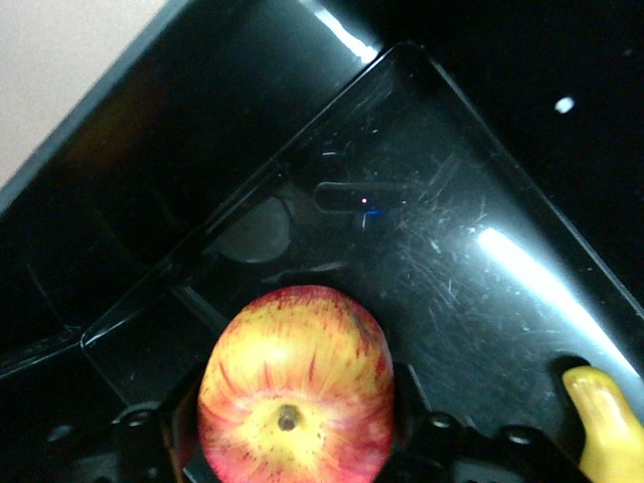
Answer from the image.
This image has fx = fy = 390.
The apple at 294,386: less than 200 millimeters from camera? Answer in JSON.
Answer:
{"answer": true}
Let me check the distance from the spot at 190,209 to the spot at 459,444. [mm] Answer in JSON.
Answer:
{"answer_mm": 125}
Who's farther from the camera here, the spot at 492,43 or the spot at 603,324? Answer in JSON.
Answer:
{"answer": "spot at 603,324"}
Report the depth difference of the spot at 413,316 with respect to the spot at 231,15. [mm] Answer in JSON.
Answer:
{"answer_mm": 95}
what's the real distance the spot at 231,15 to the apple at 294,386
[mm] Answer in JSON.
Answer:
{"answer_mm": 100}
